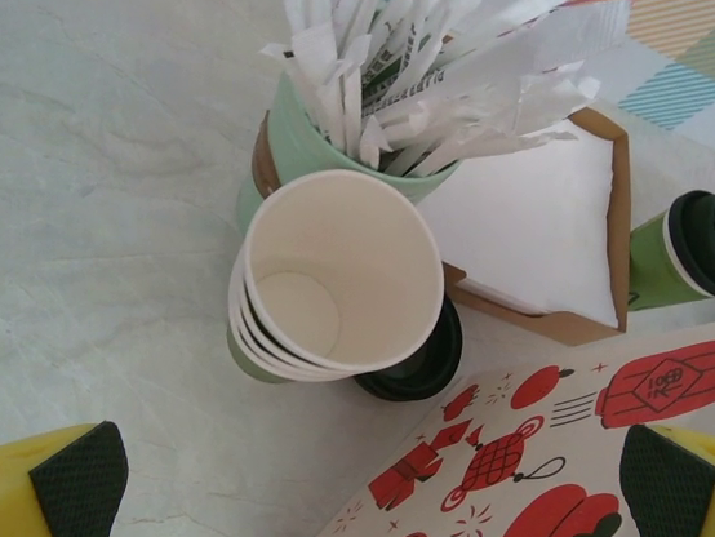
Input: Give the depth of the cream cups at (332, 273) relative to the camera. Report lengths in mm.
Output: 301 millimetres
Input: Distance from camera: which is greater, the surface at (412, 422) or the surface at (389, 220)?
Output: The surface at (412, 422)
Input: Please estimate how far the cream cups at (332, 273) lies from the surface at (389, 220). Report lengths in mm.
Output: 70 millimetres
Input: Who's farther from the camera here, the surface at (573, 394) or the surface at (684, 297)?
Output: The surface at (684, 297)
